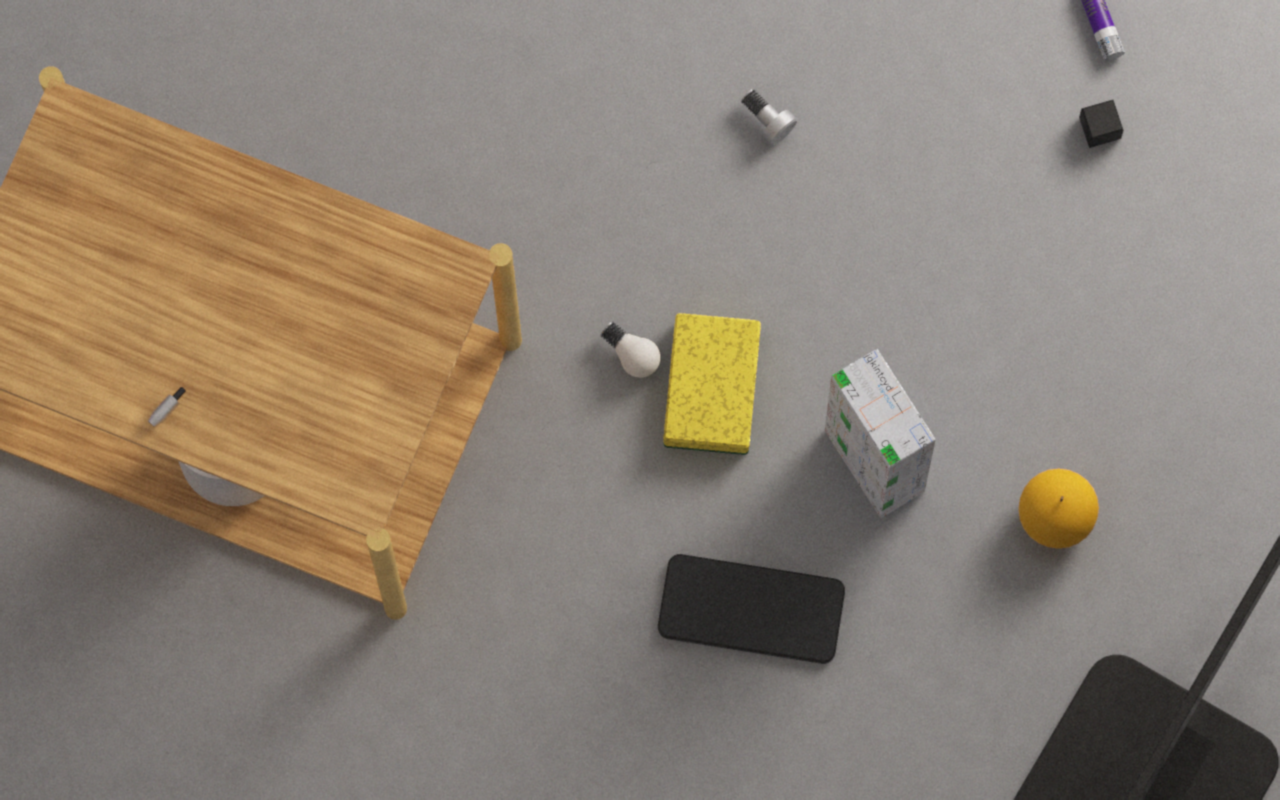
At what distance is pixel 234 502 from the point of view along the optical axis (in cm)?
417.5

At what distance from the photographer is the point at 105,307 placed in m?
3.967

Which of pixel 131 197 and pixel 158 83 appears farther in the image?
pixel 158 83

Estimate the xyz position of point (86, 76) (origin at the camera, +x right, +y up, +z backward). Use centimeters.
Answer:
(-45.7, 26.7, -428.5)

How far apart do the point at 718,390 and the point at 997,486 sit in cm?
23.9

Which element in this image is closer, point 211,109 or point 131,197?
point 131,197

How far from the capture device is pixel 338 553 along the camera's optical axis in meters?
4.179

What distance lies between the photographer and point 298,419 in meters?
3.945

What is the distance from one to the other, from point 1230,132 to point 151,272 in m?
0.917

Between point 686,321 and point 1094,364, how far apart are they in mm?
334

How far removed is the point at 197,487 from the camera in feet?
13.649

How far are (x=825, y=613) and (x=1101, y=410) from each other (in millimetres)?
282

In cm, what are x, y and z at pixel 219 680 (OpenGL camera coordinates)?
(-33.7, -22.5, -416.2)

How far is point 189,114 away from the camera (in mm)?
4276

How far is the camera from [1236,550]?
418.3 cm

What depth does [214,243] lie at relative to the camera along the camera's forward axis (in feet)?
13.052
